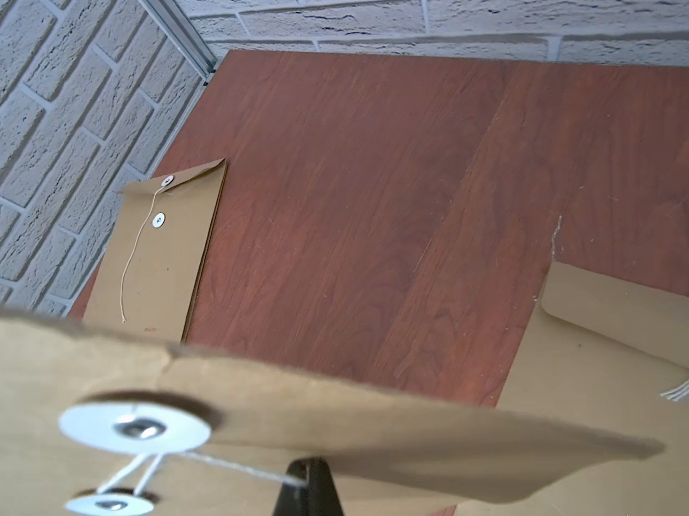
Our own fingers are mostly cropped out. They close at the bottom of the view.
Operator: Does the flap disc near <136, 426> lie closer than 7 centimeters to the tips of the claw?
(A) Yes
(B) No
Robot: A
